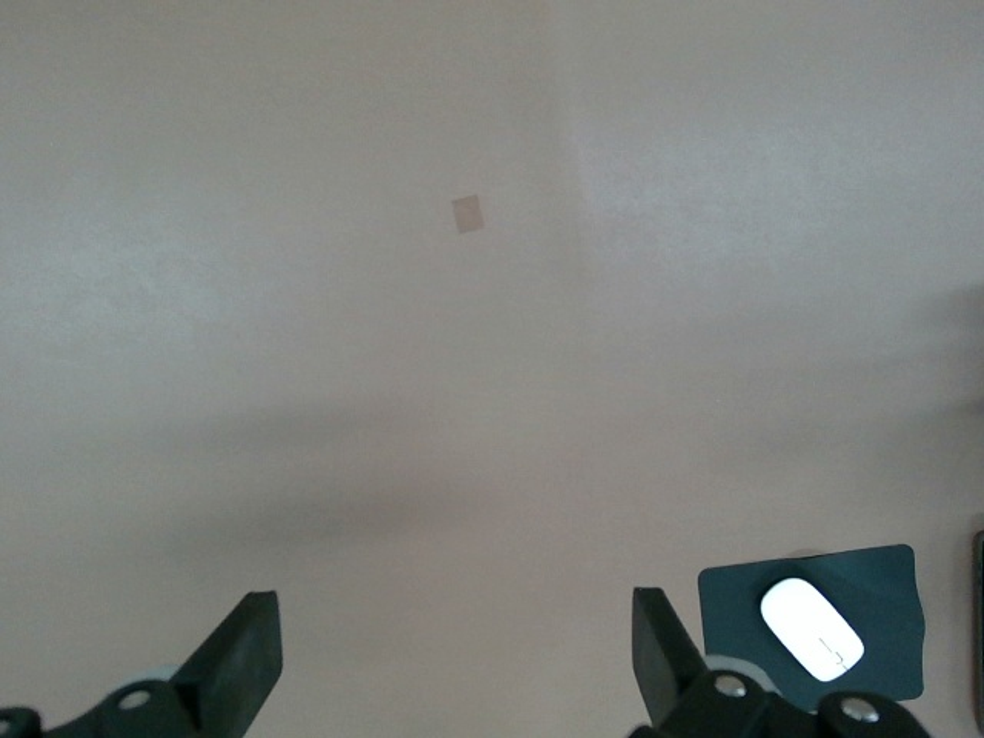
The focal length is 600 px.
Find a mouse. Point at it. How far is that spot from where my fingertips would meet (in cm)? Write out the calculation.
Where the fingertips would meet: pixel (459, 600), depth ≈ 16.4 cm
Mouse: pixel (809, 628), depth ≈ 55.2 cm
Ahead = object depth − fingertip depth = 55.2 − 16.4 = 38.8 cm
Right of the fingertips ≈ 30.3 cm
Down from the fingertips ≈ 17.4 cm
Distance = √(ahead² + right² + down²) = √(38.8² + 30.3² + 17.4²) = 52.2 cm
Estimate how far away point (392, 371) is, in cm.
54.3
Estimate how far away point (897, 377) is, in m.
0.540
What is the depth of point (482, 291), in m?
0.533
